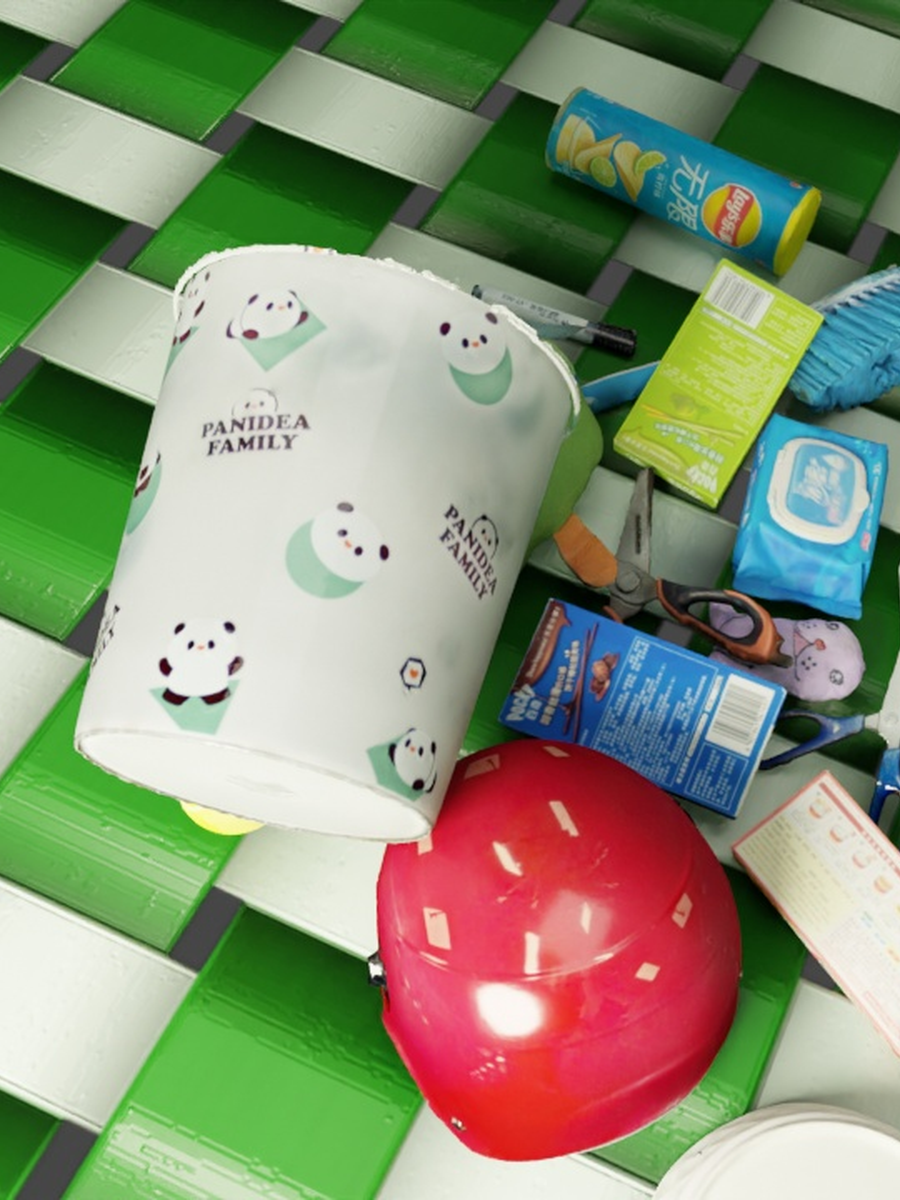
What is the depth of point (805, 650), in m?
0.98
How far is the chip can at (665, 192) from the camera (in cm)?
120.4
